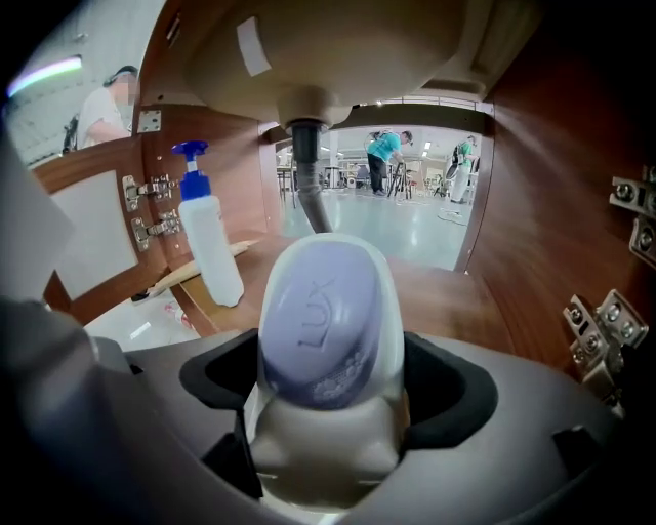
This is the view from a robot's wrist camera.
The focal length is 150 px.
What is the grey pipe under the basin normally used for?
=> It carries waste water away from the basin.
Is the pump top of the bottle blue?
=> Yes, the pump top is blue.
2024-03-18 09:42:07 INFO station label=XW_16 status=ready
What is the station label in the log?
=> The station label is XW_16.
Depth reading at point (224, 320) in centimeters? Round it. Leave out the unit.
=> 14
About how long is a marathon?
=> About 42 kilometres
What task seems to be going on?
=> The gripper seems to be moving a purple bar of soap in a white holder into or out of a cabinet.
